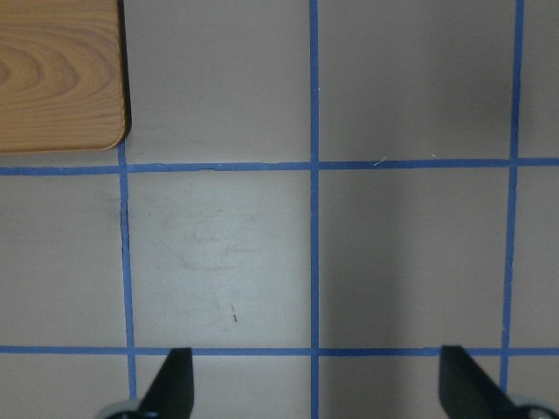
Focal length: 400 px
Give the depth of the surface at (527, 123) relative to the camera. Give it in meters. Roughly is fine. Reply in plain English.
The surface at (527, 123) sits about 0.48 metres away.
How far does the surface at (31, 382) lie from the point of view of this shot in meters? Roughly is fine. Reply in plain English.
Looks like 0.54 metres.
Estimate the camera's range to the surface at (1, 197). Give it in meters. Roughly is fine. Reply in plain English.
I'd say 0.52 metres.
